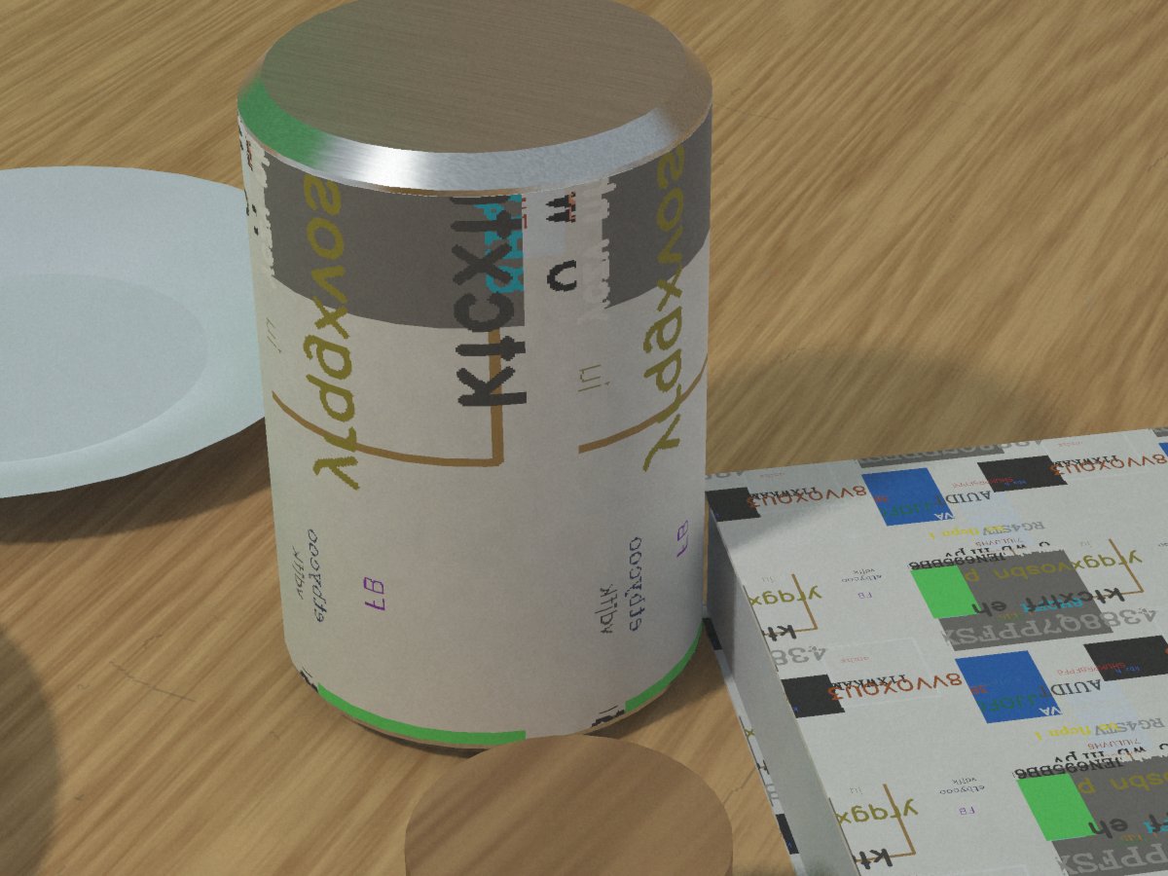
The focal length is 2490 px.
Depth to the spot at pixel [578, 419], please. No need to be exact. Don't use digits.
Three hundred eighty-one millimetres
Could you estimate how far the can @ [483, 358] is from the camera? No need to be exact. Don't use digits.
Three hundred seventy-one millimetres
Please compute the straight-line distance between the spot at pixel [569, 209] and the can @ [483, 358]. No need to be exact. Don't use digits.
Twenty-seven millimetres
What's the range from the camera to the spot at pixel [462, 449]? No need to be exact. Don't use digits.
Three hundred eighty millimetres
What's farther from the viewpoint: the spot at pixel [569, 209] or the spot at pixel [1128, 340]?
The spot at pixel [1128, 340]
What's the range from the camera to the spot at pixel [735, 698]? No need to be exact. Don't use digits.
Four hundred twenty-six millimetres
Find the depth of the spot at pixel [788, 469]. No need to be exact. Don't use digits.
Four hundred thirty-eight millimetres
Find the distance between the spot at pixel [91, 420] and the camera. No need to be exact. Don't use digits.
Five hundred one millimetres
